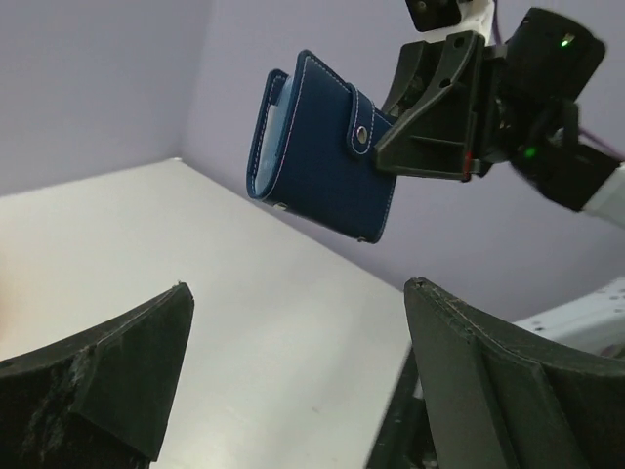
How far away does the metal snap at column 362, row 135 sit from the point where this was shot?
Around 223 mm

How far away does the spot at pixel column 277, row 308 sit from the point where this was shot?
Around 656 mm

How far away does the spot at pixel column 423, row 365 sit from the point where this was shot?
Around 124 mm

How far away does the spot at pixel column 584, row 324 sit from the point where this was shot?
Around 454 mm

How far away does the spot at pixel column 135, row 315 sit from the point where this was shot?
Around 102 mm

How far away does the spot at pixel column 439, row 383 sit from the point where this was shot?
Around 108 mm

